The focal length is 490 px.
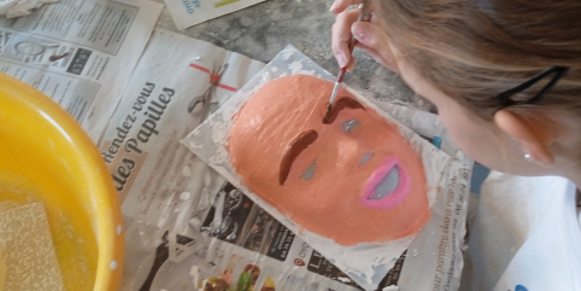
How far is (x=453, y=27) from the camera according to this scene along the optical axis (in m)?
0.32

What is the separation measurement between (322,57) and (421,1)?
0.53m

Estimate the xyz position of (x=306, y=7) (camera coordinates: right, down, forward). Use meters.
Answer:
(0.03, -0.25, 0.90)

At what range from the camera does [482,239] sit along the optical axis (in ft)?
2.54

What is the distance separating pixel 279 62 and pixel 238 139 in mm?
176

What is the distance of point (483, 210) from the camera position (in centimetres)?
77

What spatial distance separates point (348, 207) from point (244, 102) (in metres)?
0.24

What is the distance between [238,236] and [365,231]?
0.60ft

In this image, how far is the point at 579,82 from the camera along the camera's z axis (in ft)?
1.03

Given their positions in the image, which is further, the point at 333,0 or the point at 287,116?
the point at 333,0

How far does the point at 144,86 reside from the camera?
2.67 ft

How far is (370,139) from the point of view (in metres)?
0.75

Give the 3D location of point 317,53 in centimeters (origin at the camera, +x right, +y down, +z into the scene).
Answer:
(5, -16, 86)

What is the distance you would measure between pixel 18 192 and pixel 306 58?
1.61ft

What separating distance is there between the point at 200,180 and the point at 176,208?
55mm

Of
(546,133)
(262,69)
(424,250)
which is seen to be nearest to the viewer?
(546,133)

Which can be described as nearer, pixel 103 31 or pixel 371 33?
pixel 371 33

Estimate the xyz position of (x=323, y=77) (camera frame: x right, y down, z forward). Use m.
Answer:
(0.06, -0.11, 0.83)

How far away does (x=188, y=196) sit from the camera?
28.8 inches

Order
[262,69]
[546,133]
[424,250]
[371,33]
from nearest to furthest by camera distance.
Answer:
[546,133], [371,33], [424,250], [262,69]

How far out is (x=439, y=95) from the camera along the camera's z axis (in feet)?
1.33

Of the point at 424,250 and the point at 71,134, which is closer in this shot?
the point at 71,134

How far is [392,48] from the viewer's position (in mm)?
396
